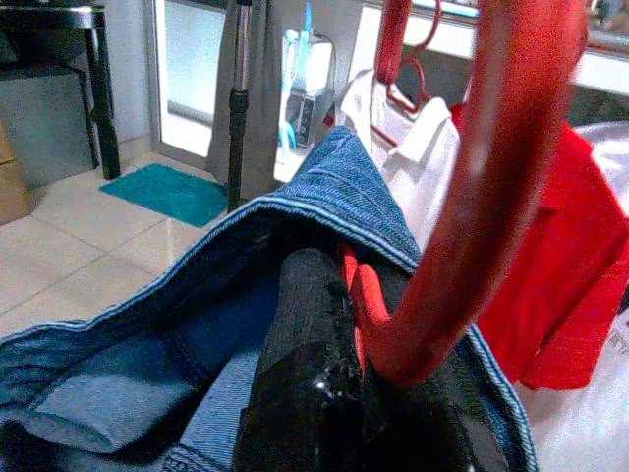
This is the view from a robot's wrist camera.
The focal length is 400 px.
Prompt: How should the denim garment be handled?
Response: Hold it by a firm edge and lift it gently so it doesn't snag on the hanger.

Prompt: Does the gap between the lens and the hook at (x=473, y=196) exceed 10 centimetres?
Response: No.

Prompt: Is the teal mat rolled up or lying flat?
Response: Lying flat

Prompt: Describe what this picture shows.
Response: A close-up of a denim garment and a red hanger by a black gripper, with white and red shirts hanging to the right and a tiled floor with a teal mat in the background.

